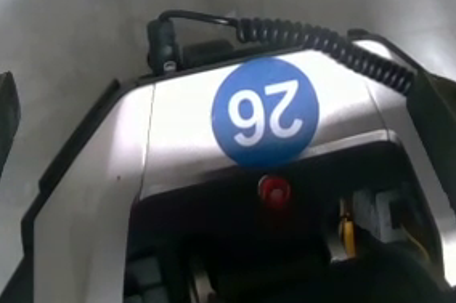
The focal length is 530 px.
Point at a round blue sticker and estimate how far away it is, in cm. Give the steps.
Position in the image: (267, 101)
Edges: (265, 58), (265, 165)
Apparent size = 165 - 58 = 107 px
Real size ≈ 9.5 cm
Depth = focal length · real size / apparent size = 530 · 9.5 / 107 = 47.1 cm
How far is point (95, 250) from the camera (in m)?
0.45
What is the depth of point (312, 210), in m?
0.49
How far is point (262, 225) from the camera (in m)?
0.48
